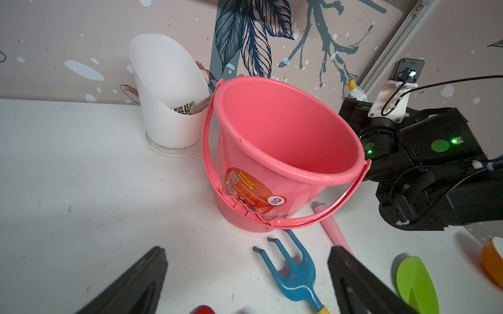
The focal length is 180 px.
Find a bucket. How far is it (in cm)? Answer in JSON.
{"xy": [317, 146], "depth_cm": 31.6}
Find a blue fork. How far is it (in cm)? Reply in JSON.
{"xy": [296, 285], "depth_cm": 24.9}
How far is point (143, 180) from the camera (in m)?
0.31
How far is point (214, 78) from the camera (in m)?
0.53
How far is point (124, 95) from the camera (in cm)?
45.5
